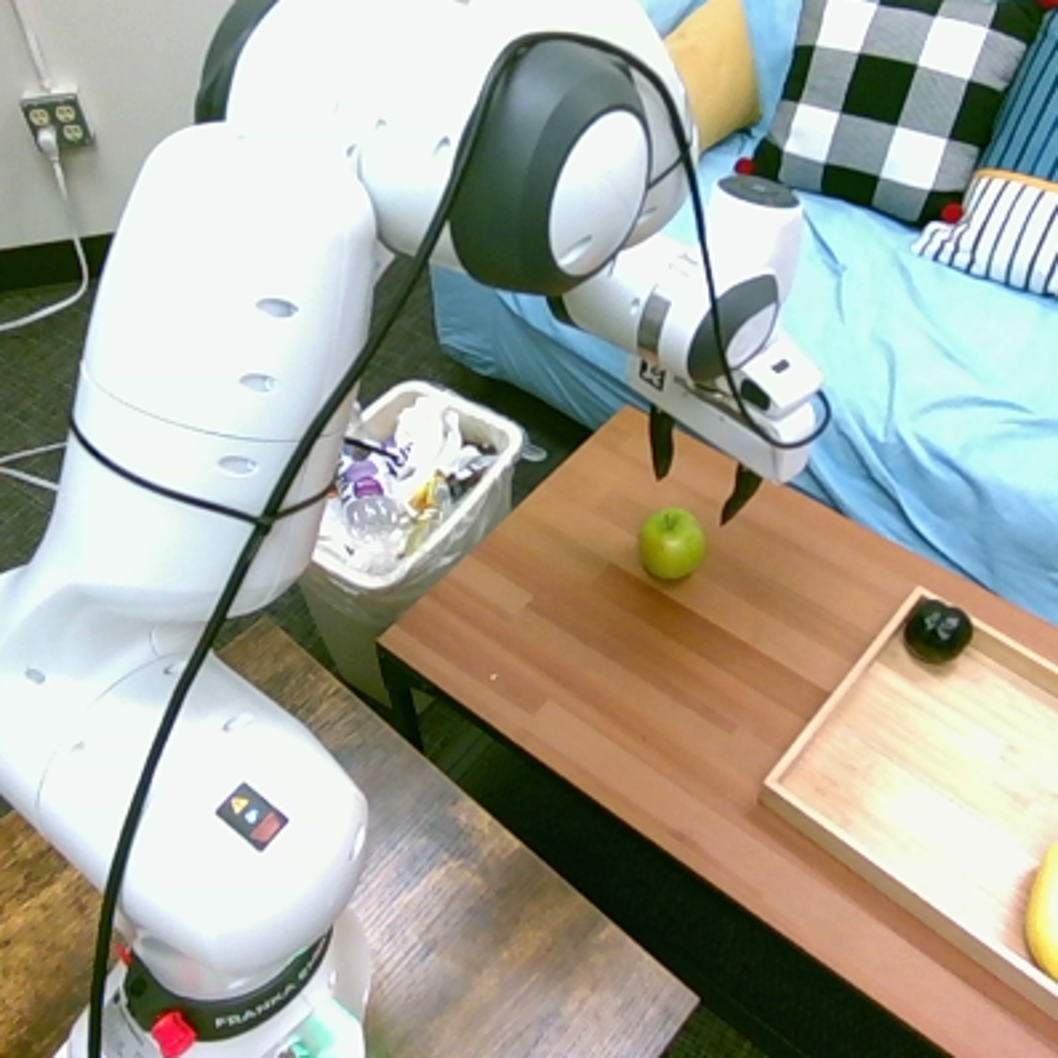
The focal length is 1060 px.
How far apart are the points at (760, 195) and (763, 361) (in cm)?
15.0
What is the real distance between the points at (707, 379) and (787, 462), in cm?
16.3
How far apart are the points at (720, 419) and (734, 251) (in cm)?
21.0
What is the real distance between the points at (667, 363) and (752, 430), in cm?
17.1
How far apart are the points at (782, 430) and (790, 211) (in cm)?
19.1
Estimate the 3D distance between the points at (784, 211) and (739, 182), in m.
0.048
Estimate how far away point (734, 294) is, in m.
0.790
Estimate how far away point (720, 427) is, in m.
0.979
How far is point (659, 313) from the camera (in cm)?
79.8
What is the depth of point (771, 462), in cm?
94.9
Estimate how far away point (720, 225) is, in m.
0.813
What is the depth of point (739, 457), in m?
0.990
